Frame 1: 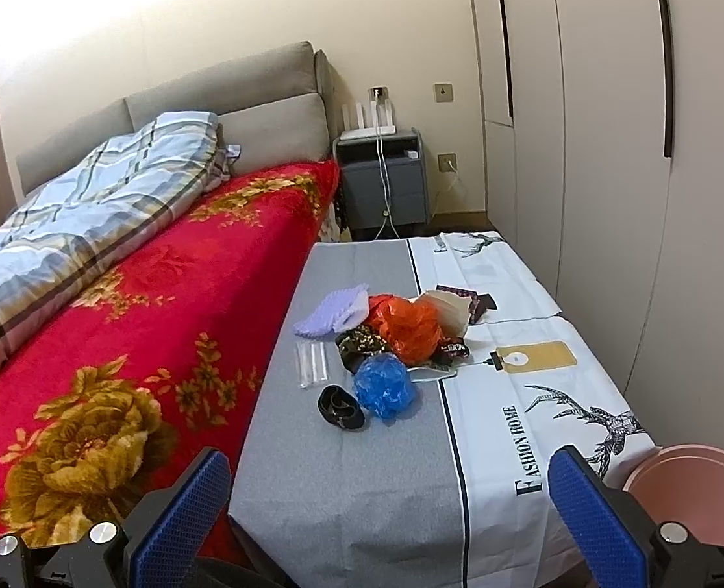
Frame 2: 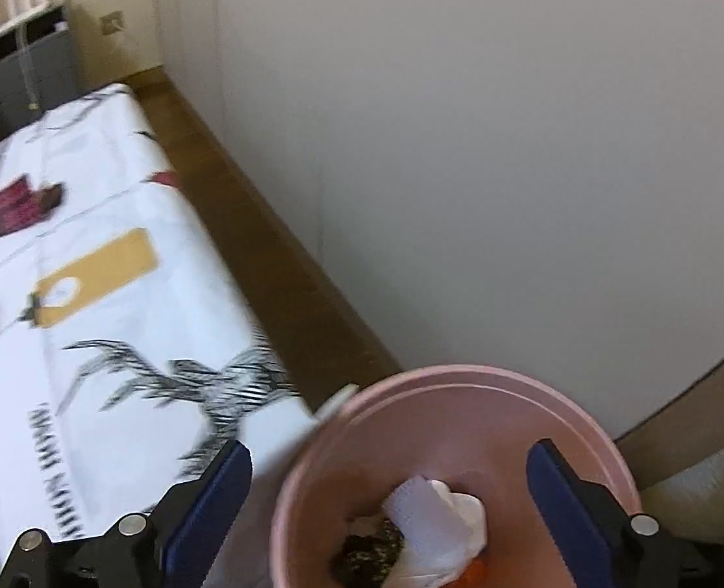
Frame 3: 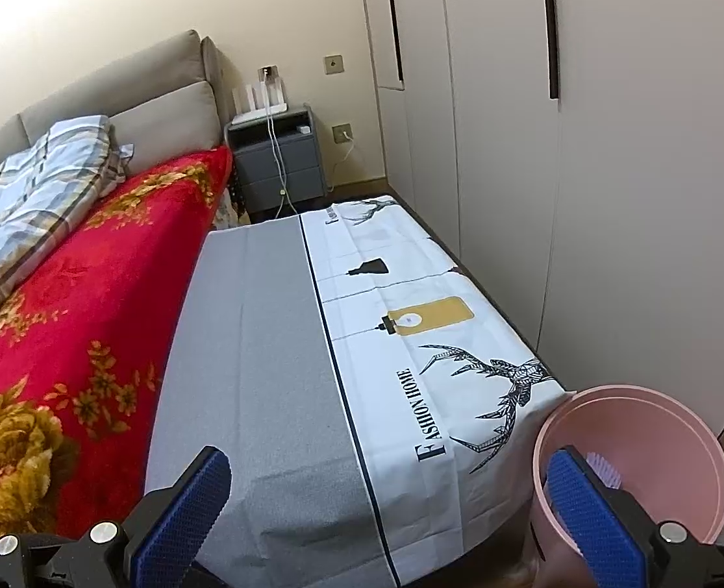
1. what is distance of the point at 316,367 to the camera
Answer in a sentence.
The distance between the lens and the point at 316,367 is 480 millimetres.
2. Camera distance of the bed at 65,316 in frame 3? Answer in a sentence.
Along the camera's viewing axis, the bed at 65,316 in frame 3 is 449 millimetres out.
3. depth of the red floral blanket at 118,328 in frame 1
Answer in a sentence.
The camera sees the red floral blanket at 118,328 in frame 1 at a depth of 474 millimetres.
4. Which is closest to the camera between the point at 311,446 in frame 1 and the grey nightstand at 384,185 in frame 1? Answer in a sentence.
For the point at 311,446 in frame 1 versus the grey nightstand at 384,185 in frame 1, closer to the camera is the point at 311,446 in frame 1.
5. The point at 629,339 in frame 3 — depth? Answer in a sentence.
The point at 629,339 in frame 3 is at a depth of 491 millimetres.
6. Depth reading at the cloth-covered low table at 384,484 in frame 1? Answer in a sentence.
The depth of the cloth-covered low table at 384,484 in frame 1 is 367 millimetres.
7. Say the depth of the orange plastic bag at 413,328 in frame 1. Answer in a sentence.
The distance between the lens and the orange plastic bag at 413,328 in frame 1 is 484 millimetres.
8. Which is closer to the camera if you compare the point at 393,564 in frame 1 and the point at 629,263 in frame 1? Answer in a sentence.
Looking at the point at 393,564 in frame 1 and the point at 629,263 in frame 1, the camera sits closer to the point at 393,564 in frame 1.
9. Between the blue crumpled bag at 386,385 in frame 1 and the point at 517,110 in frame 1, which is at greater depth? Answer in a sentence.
In terms of distance to the camera, between the blue crumpled bag at 386,385 in frame 1 and the point at 517,110 in frame 1 the larger belongs to the point at 517,110 in frame 1.
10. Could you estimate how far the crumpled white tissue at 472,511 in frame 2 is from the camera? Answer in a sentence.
The photo places the crumpled white tissue at 472,511 in frame 2 at a depth of 362 millimetres.
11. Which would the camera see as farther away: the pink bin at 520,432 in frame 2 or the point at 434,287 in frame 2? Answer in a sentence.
Measured from the camera, the farther of the pink bin at 520,432 in frame 2 and the point at 434,287 in frame 2 is the point at 434,287 in frame 2.
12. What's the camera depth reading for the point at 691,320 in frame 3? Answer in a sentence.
The point at 691,320 in frame 3 lies at roughly 364 millimetres from the camera.
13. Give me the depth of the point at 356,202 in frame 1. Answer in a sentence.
Seen from the camera, the point at 356,202 in frame 1 lies at a depth of 1535 millimetres.
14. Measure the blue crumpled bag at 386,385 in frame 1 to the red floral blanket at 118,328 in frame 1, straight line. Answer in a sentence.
The actual distance between the blue crumpled bag at 386,385 in frame 1 and the red floral blanket at 118,328 in frame 1 is close to 369 millimetres.
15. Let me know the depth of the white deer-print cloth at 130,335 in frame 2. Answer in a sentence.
The camera is separated from the white deer-print cloth at 130,335 in frame 2 by 228 millimetres.
